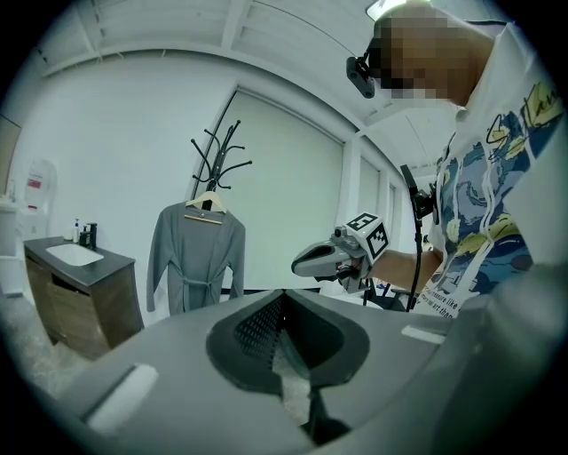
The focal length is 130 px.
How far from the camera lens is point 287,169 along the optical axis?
51.73 inches

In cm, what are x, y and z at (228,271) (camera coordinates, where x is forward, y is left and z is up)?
(108.4, 48.6, -39.8)

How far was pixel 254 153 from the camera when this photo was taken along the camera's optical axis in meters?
1.16

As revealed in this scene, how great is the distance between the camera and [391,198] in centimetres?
243.2

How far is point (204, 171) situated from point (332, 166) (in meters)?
1.46

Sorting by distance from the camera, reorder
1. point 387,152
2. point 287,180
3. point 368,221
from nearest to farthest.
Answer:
point 368,221 → point 287,180 → point 387,152

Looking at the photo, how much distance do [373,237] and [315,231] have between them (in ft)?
4.21

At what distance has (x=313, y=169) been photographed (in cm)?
146.1

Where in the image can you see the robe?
(197, 255)

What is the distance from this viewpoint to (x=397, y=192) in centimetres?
244.3

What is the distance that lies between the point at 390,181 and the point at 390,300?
2.29m

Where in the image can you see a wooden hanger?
[204, 207]

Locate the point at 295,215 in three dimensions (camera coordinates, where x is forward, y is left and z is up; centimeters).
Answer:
(136.1, -11.0, 10.6)

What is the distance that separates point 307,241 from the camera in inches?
56.48

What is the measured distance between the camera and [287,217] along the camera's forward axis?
1.32 metres

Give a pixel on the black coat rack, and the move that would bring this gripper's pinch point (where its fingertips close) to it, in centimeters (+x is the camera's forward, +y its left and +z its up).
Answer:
[219,158], offset (58.0, 38.5, 44.6)

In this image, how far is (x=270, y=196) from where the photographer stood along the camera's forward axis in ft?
4.07

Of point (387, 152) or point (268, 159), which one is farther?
point (387, 152)

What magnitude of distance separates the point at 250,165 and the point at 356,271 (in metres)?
1.20

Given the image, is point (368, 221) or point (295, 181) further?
point (295, 181)
